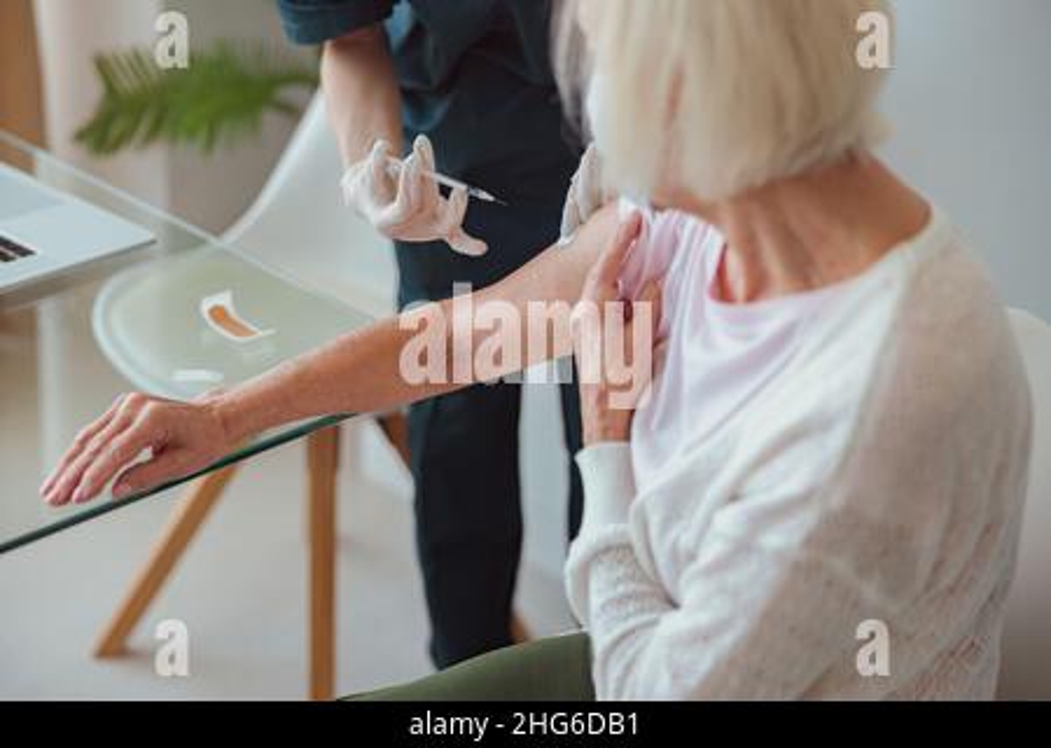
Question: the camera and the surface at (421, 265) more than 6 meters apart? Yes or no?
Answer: no

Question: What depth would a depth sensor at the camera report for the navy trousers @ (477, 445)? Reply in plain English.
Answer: I'd say 3.41 meters.

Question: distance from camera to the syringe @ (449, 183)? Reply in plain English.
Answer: The depth is 2.85 meters.

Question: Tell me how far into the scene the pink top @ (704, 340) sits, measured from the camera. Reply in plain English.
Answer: Roughly 2.46 meters from the viewpoint.

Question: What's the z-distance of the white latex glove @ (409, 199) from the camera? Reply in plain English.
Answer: It's about 2.83 meters away.

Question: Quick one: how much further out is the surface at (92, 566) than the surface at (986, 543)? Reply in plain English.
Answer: It's 1.55 meters farther away.

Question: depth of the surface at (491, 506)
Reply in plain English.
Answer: The surface at (491, 506) sits about 3.49 meters away.

